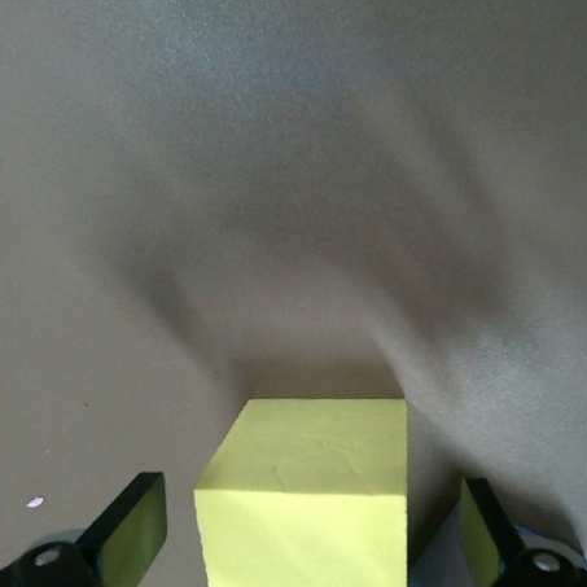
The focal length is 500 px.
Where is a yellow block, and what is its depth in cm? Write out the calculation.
Location: (299, 494)
Endpoints: (196, 508), (406, 508)
Apparent size = 406 − 196 = 210 px
Real size ≈ 6.4 cm
Depth = focal length × real size ÷ apparent size = 500 × 6.4 ÷ 210 = 15.2 cm
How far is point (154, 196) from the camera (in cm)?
18.6
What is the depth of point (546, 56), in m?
0.158
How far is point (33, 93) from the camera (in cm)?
18.1
